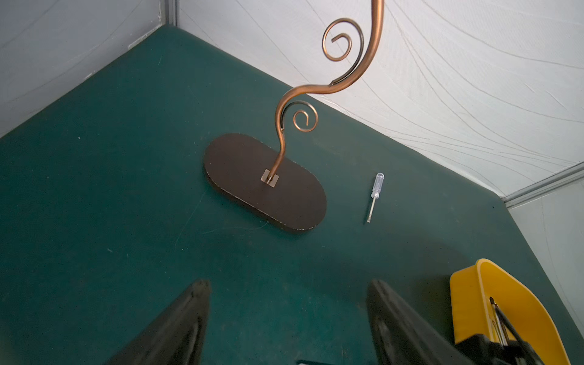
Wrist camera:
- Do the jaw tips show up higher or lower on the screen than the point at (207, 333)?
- Higher.
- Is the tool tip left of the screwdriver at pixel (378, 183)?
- Yep.
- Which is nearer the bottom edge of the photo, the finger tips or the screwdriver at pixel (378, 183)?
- The finger tips.
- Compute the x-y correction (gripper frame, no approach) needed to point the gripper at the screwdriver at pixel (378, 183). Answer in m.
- 0.198 m right / 0.127 m down.
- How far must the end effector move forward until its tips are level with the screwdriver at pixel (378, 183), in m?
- 0.337 m.
